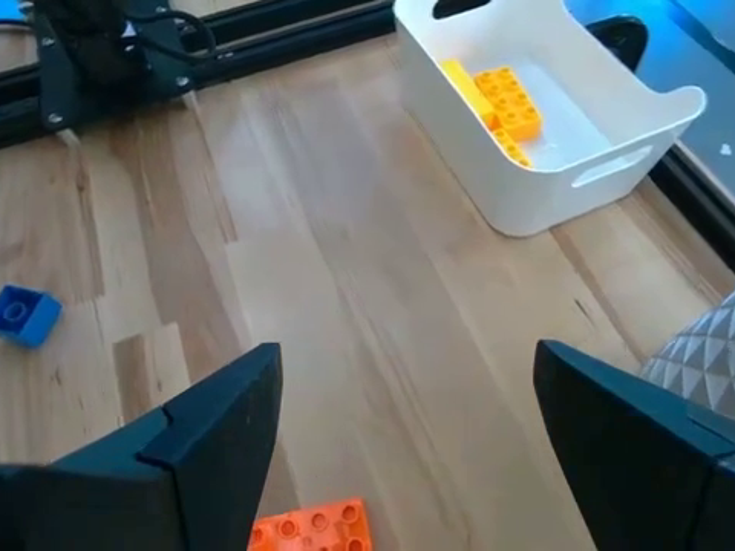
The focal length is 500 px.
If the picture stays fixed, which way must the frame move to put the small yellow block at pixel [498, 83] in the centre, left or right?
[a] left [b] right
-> [b] right
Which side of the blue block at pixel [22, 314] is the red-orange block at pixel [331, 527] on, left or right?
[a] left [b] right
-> [b] right
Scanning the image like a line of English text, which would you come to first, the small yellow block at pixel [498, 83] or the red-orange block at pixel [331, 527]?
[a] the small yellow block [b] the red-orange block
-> [b] the red-orange block
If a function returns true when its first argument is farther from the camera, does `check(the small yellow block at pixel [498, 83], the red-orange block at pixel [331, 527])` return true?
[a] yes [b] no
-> [a] yes
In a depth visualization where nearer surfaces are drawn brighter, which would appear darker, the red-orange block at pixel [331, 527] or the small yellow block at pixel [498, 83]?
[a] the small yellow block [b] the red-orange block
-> [a] the small yellow block
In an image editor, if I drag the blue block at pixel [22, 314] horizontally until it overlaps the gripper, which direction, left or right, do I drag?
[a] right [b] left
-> [a] right
